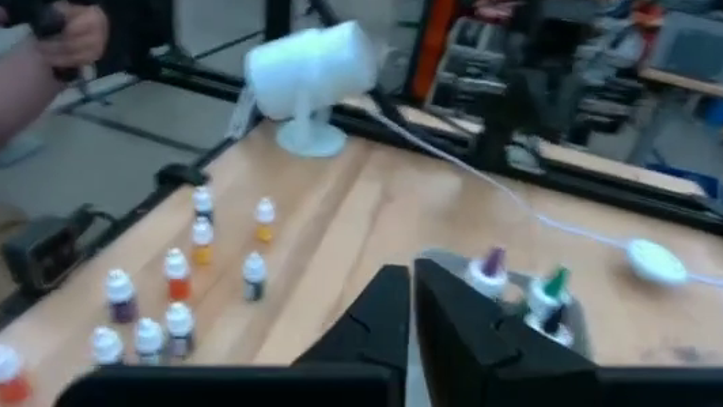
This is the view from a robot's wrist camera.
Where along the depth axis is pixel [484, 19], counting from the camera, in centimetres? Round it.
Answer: 209 cm from the camera.
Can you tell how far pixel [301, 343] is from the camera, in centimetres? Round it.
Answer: About 37 cm from the camera.
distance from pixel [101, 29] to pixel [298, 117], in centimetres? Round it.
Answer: I'd say 29 cm.
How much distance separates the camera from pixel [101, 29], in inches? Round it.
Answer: Depth: 23 in.
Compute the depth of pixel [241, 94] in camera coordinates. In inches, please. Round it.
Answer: That's 29 in.
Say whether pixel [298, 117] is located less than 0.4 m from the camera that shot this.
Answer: no
